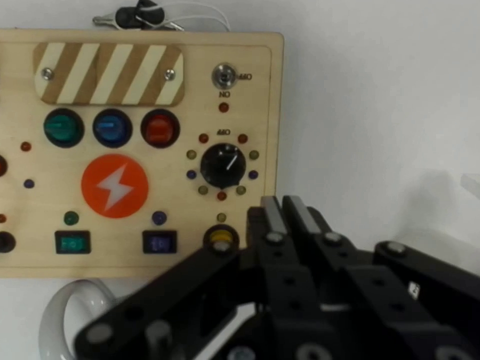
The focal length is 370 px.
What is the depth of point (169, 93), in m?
0.208
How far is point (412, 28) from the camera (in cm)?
22.9
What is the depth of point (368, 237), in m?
0.258
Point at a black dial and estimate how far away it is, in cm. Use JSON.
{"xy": [223, 166], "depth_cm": 20.6}
